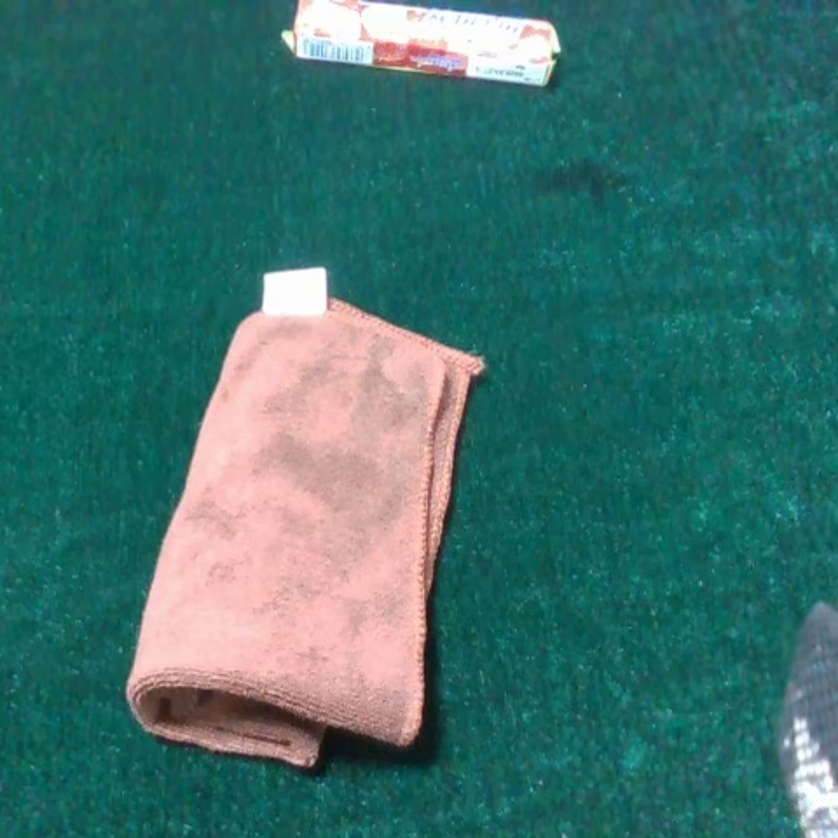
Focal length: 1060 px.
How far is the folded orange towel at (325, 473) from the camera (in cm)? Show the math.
Real size ≈ 17.5 cm
Edge pixels: (262, 756), (362, 312)
Apparent size = √((362 - 262)² + (756 - 312)²) = 455 px
Distance = focal length × real size / apparent size = 1060 × 17.5 / 455 = 40.8 cm
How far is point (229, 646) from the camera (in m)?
0.337
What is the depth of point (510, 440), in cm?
42.6
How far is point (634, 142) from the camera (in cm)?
51.6
